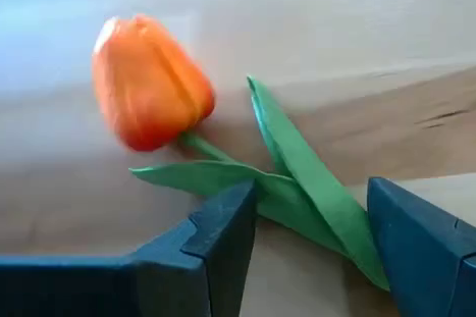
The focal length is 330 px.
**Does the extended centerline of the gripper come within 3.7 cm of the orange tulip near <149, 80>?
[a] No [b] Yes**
a

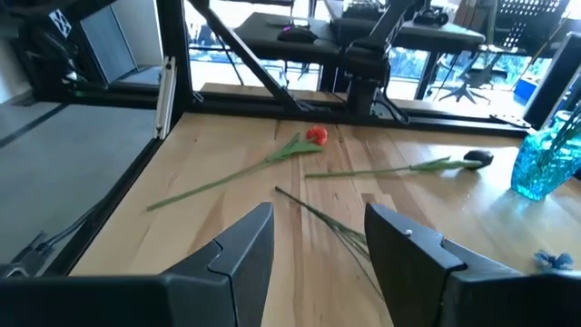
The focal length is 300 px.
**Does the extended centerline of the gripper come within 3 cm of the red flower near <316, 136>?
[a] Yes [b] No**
b

